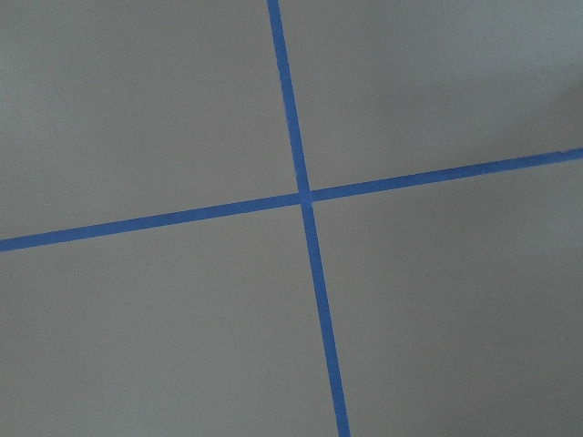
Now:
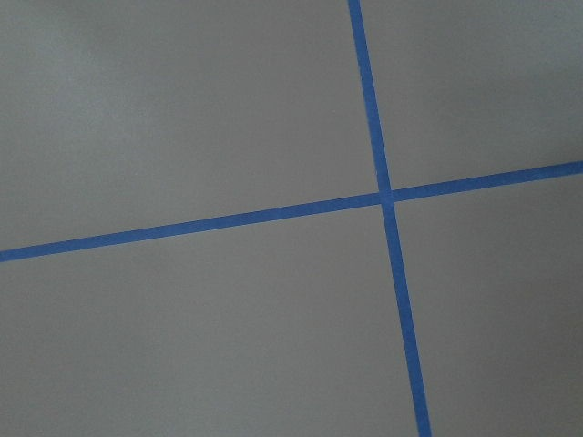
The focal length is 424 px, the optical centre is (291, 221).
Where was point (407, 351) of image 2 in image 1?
[325, 340]
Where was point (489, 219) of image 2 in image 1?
[397, 218]
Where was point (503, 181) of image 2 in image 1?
[409, 183]
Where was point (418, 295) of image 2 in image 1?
[335, 288]
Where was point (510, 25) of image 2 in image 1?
[416, 38]
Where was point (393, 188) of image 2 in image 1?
[311, 188]
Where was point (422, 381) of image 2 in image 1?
[338, 366]
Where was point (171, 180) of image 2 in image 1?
[90, 181]
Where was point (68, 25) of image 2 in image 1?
out of view
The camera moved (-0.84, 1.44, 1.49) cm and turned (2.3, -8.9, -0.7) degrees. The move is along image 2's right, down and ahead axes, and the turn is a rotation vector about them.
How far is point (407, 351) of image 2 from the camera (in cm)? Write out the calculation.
Match in image 1: (325, 340)
Lens distortion: small
Without the rotation = (325, 340) rotated by (-2.3, 8.9, 0.7) degrees = (392, 363)
Disparity in x = 392 - 407 = -15 px
Pixels from centre = 392 - 291 = 101 px
Depth = (focal length * move right - pixels from centre * move ahead) / disparity = (424 * (-0.84) - 101 * 1.49) / (-15) = (-356.16 - 150.49) / (-15) = -506.65 / (-15) = 33.8 cm
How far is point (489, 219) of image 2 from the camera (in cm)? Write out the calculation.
Match in image 1: (397, 218)
Lens distortion: small
Without the rotation = (397, 218) rotated by (-2.3, 8.9, 0.7) degrees = (470, 237)
Disparity in x = 470 - 489 = -19 px
Pixels from centre = 470 - 291 = 179 px
Depth = (focal length * move right - pixels from centre * move ahead) / disparity = (424 * (-0.84) - 179 * 1.49) / (-19) = (-356.16 - 266.71) / (-19) = -622.87 / (-19) = 32.8 cm
